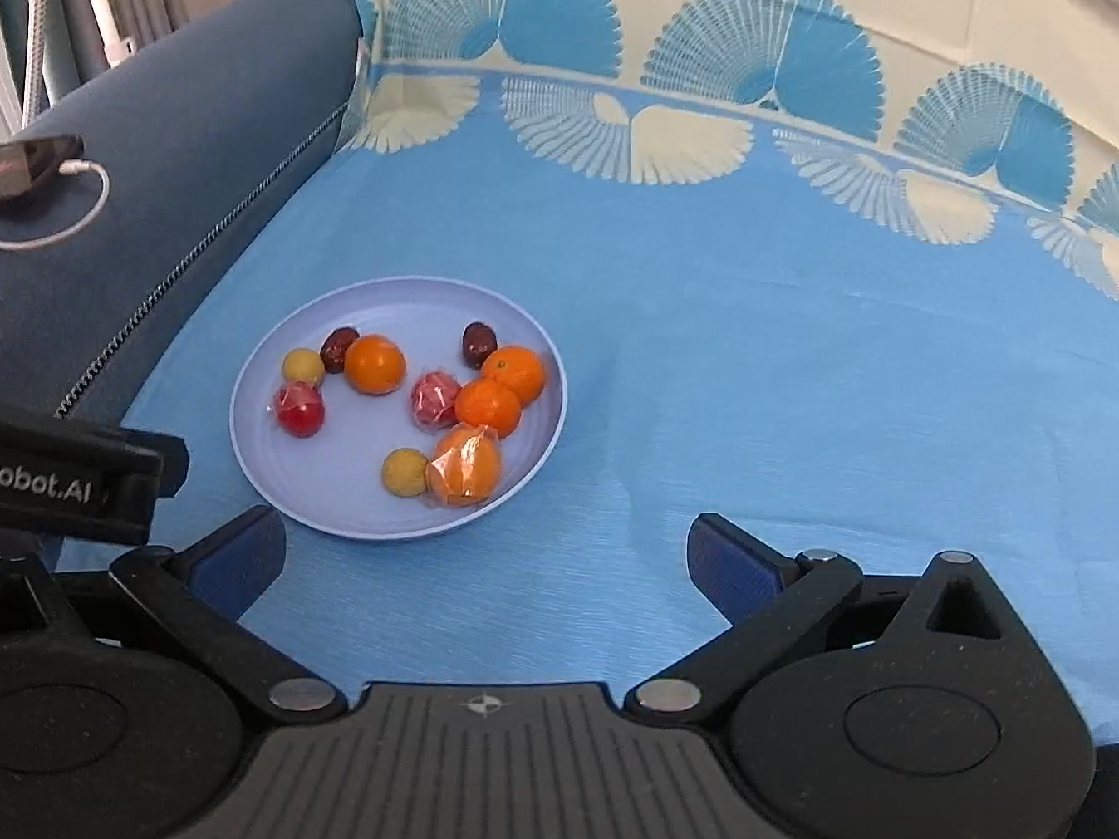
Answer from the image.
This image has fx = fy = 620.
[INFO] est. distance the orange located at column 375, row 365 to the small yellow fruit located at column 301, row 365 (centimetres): 5.1
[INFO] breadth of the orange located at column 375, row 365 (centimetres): 3.9
